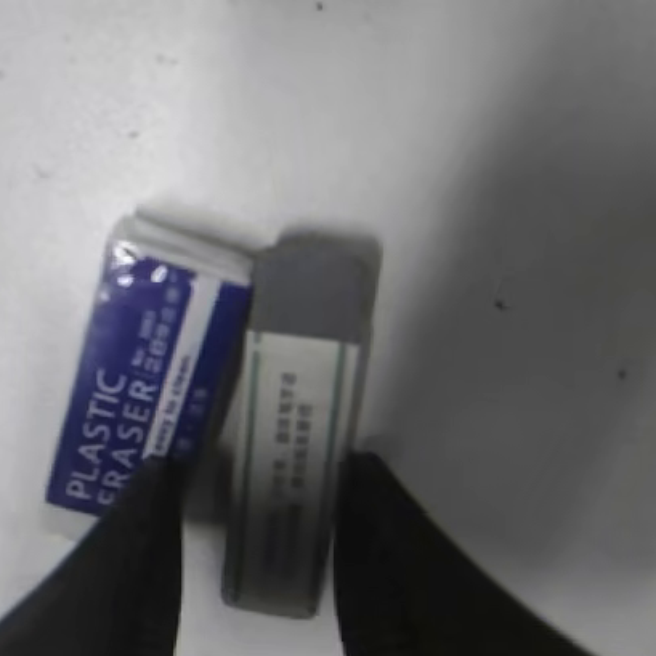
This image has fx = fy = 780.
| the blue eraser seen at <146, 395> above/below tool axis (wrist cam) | 1 inch up |
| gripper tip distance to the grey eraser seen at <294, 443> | 1 inch |
